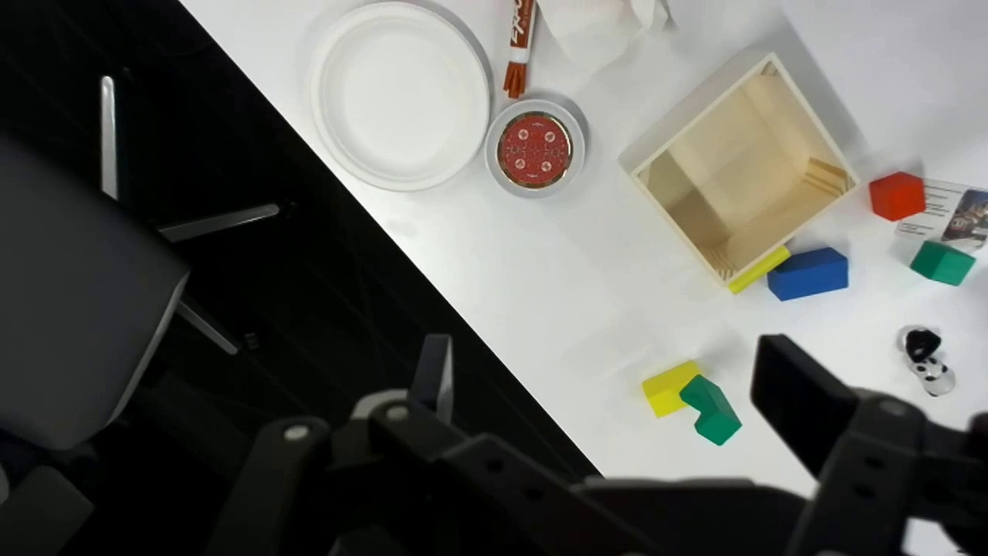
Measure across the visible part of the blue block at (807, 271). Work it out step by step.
Real size ≈ 4.1 cm
Edges: (803, 252), (812, 295)
Apparent size = √((812 − 803)² + (295 − 252)²) = 44 px
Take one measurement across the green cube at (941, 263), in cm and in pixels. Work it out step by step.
Real size ≈ 3.2 cm
Edges: (934, 280), (950, 246)
Apparent size = √((950 − 934)² + (280 − 246)²) = 38 px
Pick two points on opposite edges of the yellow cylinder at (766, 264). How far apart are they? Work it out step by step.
Real size ≈ 6.0 cm
Edges: (730, 290), (787, 250)
Apparent size = √((787 − 730)² + (290 − 250)²) = 70 px
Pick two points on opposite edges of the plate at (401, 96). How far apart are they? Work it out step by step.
Real size ≈ 15.0 cm
Edges: (310, 108), (488, 83)
Apparent size = √((488 − 310)² + (108 − 83)²) = 180 px
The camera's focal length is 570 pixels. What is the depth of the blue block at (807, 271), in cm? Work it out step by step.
Depth = focal length × real size ÷ apparent size = 570 × 4.1 ÷ 44 = 53.1 cm
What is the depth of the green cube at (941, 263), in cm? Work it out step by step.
Depth = focal length × real size ÷ apparent size = 570 × 3.2 ÷ 38 = 48.0 cm
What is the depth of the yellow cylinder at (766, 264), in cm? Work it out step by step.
Depth = focal length × real size ÷ apparent size = 570 × 6.0 ÷ 70 = 48.9 cm
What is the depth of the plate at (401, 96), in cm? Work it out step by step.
Depth = focal length × real size ÷ apparent size = 570 × 15.0 ÷ 180 = 47.5 cm
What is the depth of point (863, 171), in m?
0.498
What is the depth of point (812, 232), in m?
0.523
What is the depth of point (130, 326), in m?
0.831
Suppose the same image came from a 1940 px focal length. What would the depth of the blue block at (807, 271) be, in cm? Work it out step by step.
Depth = focal length × real size ÷ apparent size = 1940 × 4.1 ÷ 44 = 180.8 cm
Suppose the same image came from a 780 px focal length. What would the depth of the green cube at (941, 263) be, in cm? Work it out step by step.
Depth = focal length × real size ÷ apparent size = 780 × 3.2 ÷ 38 = 65.7 cm
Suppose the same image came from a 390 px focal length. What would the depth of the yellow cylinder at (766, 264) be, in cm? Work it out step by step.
Depth = focal length × real size ÷ apparent size = 390 × 6.0 ÷ 70 = 33.4 cm
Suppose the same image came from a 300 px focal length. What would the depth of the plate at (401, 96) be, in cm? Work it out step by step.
Depth = focal length × real size ÷ apparent size = 300 × 15.0 ÷ 180 = 25.0 cm
